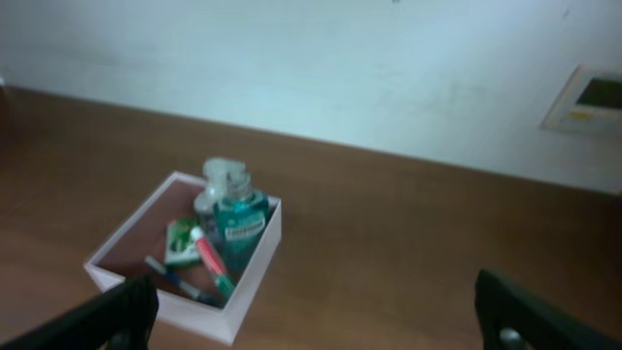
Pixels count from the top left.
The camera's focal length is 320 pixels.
> Along the approach direction, how far is the toothbrush located at (176, 281) past the fingertips in centimetres? Answer in a sentence.
That'd be 28.7 cm.
> hmm, the toothbrush located at (176, 281)... left of my hand or right? Answer in a sentence.
Pretty sure it's left.
